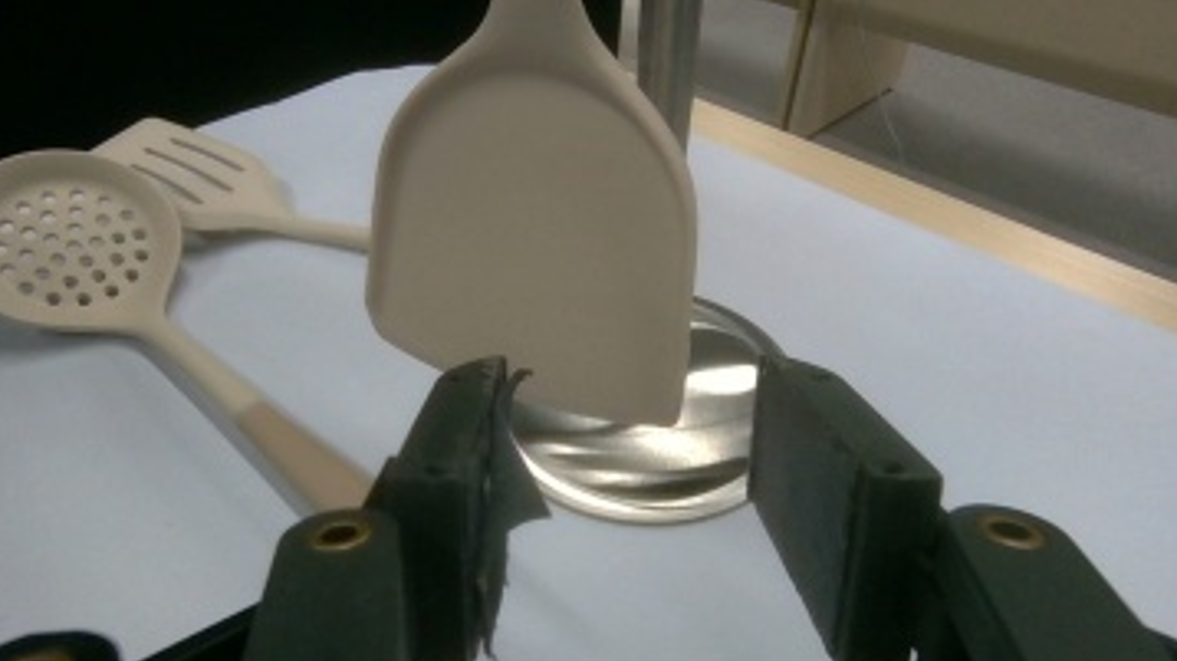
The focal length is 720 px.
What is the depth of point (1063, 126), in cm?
195.8
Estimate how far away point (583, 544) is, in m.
0.274
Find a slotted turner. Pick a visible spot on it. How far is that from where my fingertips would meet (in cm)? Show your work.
Where the fingertips would meet: at (624, 407), depth ≈ 11.2 cm
Slotted turner: at (218, 179), depth ≈ 41.2 cm
Forward = object depth - fingertip depth = 41.2 - 11.2 = 30.0 cm
Right of the fingertips ≈ -21.1 cm
Down from the fingertips ≈ -11.4 cm
Total distance = √(forward² + right² + down²) = √(30.0² + (-21.1)² + (-11.4)²) = 38.4 cm
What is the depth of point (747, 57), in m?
2.188
